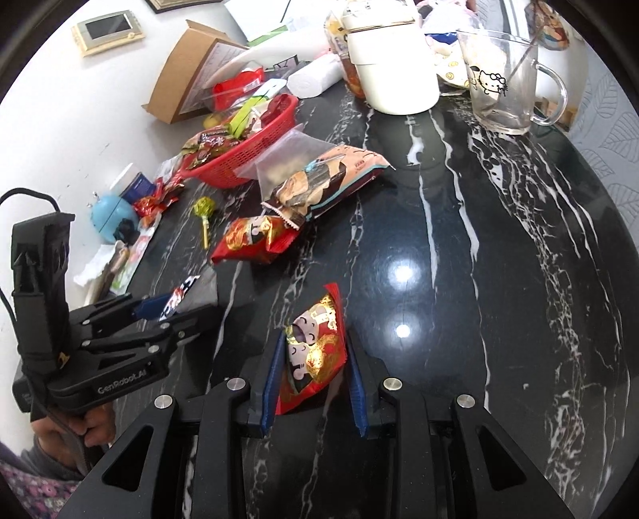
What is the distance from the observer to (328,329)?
0.363 ft

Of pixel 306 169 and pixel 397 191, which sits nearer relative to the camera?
pixel 397 191

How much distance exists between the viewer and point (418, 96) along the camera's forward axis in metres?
0.205

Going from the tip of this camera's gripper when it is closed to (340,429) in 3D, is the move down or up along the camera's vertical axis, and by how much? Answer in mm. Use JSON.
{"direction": "down", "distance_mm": 47}

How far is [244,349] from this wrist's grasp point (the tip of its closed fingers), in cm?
6.3

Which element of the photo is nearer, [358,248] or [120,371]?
[120,371]

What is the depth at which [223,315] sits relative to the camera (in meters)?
0.186

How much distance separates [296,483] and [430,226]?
0.601 ft

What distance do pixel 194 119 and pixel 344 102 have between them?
533mm

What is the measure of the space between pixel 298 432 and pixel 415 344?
0.082m

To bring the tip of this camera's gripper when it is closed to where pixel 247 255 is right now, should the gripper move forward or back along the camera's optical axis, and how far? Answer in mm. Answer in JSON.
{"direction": "forward", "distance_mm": 47}

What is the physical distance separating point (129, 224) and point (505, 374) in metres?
0.527

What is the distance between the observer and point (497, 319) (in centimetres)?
10.7

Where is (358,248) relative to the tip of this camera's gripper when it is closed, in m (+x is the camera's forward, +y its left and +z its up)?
(0.039, -0.029, 0.054)

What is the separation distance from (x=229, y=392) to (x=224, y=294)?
13.7 centimetres

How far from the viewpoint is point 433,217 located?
156 millimetres

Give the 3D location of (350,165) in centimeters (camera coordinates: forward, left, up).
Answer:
(17.8, -2.8, 8.4)

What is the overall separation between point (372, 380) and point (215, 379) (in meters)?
0.129

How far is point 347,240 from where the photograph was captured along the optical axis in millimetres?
176

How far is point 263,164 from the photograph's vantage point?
0.699 ft

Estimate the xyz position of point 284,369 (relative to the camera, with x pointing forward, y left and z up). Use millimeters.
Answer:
(102, 13, -42)

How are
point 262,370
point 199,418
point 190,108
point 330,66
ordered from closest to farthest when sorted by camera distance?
point 199,418, point 262,370, point 330,66, point 190,108

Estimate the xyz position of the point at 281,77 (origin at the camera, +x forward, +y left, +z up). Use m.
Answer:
(0.383, 0.067, 0.399)

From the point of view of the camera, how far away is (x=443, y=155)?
183 millimetres

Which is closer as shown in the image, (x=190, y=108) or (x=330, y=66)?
(x=330, y=66)

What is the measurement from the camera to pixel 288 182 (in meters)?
0.204

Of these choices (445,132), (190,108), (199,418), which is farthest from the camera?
(190,108)
